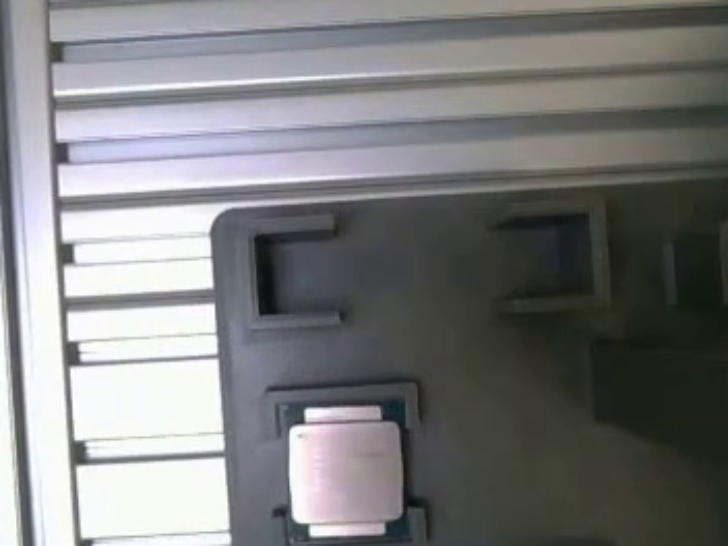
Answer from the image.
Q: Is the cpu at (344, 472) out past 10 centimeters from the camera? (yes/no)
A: yes
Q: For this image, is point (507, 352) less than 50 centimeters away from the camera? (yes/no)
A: yes
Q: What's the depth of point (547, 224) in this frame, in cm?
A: I'd estimate 30.6 centimeters.
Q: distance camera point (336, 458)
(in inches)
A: That's 11.6 inches.
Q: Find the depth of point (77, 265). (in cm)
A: The depth is 31.5 centimeters.
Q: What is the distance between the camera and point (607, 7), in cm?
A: About 33.2 centimeters from the camera.
